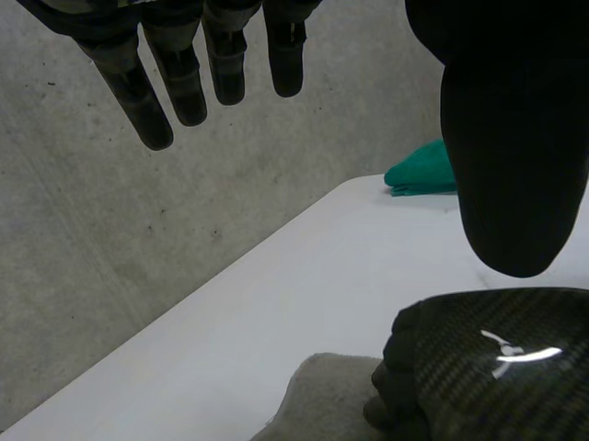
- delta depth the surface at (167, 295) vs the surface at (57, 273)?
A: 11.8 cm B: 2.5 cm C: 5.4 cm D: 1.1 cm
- A
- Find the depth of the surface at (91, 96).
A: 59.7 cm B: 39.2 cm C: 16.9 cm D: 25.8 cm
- A
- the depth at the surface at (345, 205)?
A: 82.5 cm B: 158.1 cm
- A
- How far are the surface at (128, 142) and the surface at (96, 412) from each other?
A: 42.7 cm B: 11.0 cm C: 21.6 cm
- A
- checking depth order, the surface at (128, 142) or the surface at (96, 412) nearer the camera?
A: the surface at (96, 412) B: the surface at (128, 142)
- A
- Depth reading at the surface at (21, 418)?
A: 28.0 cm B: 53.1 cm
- B
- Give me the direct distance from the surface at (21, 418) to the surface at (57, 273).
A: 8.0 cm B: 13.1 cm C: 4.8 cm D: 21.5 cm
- D
